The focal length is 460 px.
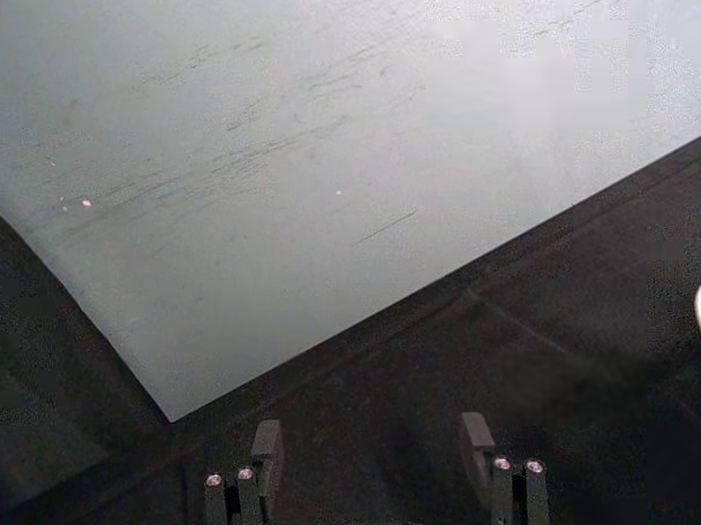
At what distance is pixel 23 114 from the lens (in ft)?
1.814

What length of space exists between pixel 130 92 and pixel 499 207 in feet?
2.044

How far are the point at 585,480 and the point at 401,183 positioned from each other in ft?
1.800

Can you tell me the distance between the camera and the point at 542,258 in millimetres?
427

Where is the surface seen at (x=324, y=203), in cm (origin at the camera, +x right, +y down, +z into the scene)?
(-4.1, -9.4, 71.4)

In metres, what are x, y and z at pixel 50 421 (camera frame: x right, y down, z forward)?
(-0.382, 0.203, 0.579)

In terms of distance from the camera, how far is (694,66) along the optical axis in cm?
88.2

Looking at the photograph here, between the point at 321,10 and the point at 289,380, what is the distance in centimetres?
50.6

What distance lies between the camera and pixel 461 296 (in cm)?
42.1

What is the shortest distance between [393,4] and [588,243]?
458 mm

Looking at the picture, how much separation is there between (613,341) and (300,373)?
25.5 cm

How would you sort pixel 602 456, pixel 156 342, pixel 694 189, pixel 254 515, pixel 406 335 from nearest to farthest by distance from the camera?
pixel 254 515 → pixel 602 456 → pixel 406 335 → pixel 694 189 → pixel 156 342

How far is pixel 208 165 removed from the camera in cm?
64.0

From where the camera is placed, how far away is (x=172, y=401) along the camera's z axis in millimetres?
735

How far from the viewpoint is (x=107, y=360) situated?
63.2cm

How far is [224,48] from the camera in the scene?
1.967 ft

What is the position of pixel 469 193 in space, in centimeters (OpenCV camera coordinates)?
(21.1, -12.1, 79.9)

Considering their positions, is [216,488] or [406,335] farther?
[406,335]

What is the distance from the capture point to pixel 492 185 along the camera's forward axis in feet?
2.657

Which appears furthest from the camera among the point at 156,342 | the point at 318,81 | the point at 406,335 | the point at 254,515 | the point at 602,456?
the point at 156,342

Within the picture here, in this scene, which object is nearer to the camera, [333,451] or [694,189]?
[333,451]

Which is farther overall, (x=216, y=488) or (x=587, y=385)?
(x=587, y=385)

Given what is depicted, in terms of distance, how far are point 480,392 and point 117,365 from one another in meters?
0.530
